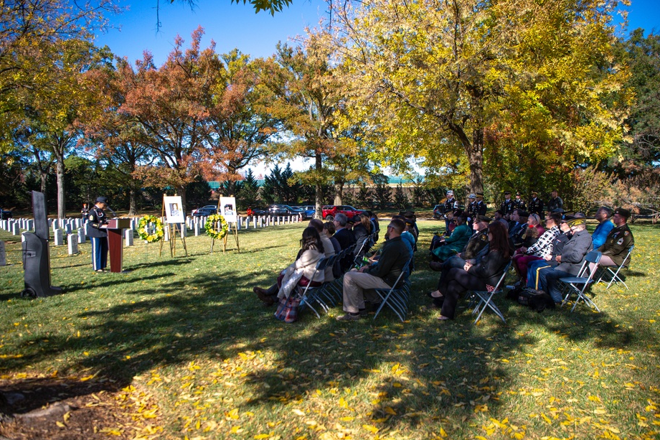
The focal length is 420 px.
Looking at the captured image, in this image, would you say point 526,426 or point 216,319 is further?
point 216,319

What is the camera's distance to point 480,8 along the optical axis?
12.5 m

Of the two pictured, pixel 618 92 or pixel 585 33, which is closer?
pixel 585 33

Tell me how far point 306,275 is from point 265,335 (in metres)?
1.06

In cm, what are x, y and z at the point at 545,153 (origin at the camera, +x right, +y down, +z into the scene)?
(853, -261, 1676)

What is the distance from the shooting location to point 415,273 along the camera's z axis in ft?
30.0

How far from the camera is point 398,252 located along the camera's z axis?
593 centimetres

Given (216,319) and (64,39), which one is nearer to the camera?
(216,319)

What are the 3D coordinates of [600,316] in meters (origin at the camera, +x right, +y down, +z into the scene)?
(3.77, 1.35, 5.90)

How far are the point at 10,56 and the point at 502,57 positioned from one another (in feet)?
42.7

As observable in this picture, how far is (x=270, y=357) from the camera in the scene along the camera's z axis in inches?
189

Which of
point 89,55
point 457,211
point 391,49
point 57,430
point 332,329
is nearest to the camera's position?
point 57,430

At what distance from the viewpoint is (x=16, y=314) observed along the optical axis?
253 inches

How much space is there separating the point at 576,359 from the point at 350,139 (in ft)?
51.4

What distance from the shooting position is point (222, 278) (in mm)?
9143

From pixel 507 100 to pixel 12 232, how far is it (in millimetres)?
24354

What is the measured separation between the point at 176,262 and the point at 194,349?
23.0 feet

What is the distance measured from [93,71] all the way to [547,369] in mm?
26609

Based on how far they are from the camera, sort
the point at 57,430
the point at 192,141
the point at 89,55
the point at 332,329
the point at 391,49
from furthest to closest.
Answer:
the point at 192,141 → the point at 89,55 → the point at 391,49 → the point at 332,329 → the point at 57,430

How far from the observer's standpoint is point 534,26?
11.5m

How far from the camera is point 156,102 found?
25612 millimetres

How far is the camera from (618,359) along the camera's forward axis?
14.9 feet

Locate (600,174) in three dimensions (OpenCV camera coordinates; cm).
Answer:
(1491, -249, 2330)
